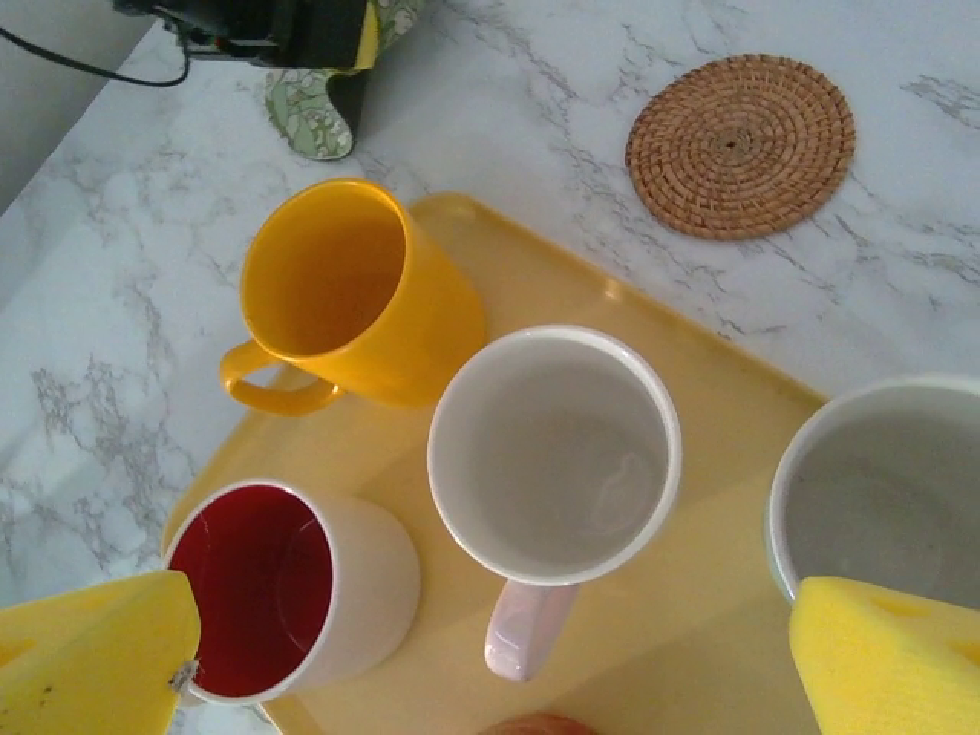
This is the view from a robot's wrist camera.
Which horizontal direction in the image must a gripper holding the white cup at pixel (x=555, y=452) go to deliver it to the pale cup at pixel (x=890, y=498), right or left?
right
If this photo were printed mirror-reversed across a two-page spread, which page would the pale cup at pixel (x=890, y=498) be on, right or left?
left
